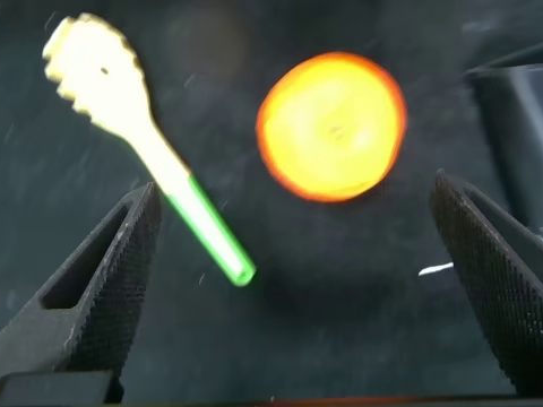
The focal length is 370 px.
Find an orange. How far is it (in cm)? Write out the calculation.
Location: (332, 114)
Opposite edges: (283, 77), (383, 177)
Span in the image = sqrt((383 - 283)^2 + (177 - 77)^2) = 141 px
Physical span ≈ 7.2 cm
Distance = focal length * physical span / span in the image = 370 * 7.2 / 141 = 18.9 cm
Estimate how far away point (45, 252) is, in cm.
22.6
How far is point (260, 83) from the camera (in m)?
0.216
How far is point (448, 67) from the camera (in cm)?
22.3
